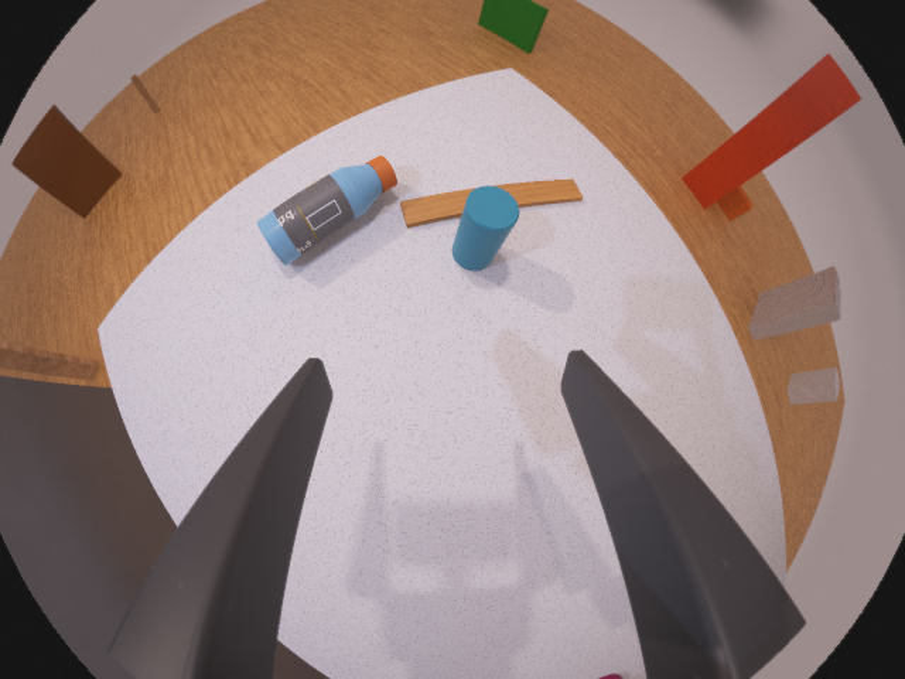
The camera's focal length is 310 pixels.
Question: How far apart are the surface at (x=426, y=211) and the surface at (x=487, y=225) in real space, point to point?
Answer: 8.5 cm

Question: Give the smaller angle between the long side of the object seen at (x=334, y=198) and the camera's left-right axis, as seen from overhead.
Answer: 38 degrees

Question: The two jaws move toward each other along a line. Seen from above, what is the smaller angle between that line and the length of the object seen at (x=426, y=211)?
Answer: 15 degrees

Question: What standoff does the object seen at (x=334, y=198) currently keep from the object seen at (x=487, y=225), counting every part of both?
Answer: 6.5 cm

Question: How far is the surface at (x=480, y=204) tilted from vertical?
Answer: 90 degrees

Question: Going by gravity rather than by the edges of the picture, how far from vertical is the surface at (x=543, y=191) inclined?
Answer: 90 degrees

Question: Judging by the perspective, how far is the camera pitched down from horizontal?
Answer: 78 degrees

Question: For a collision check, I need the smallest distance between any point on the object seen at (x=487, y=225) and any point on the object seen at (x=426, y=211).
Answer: 1.7 cm

